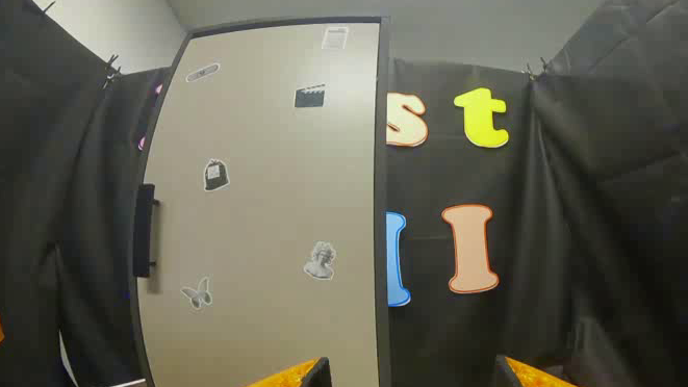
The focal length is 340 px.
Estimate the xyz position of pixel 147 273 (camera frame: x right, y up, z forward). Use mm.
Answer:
(-283, -114, 396)

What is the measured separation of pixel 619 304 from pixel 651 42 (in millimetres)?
683

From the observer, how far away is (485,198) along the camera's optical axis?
1.091m

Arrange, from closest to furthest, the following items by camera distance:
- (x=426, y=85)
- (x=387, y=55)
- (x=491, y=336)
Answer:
1. (x=387, y=55)
2. (x=491, y=336)
3. (x=426, y=85)

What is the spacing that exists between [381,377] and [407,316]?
30.02 inches

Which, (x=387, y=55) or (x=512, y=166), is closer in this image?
(x=387, y=55)

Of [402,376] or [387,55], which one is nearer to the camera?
[387,55]

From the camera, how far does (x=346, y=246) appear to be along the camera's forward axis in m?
0.410

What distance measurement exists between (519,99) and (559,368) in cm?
108.7

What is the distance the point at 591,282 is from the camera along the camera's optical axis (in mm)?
607

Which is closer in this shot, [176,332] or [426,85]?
[176,332]

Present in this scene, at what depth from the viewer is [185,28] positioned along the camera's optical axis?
7.631ft

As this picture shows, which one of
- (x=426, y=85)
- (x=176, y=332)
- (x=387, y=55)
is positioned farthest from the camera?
(x=426, y=85)

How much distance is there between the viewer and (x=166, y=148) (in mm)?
481

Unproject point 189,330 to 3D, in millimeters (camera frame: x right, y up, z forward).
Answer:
(-231, -208, 402)

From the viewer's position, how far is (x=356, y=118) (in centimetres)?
45.6

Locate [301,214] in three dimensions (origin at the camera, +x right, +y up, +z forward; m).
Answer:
(-0.056, -0.030, 0.427)

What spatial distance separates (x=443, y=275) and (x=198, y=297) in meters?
0.875

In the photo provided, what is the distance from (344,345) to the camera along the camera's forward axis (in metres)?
0.376

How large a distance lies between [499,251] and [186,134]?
1028mm

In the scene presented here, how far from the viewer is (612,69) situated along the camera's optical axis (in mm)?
542

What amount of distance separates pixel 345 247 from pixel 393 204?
76.0 cm

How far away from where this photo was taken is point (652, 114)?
0.432 meters
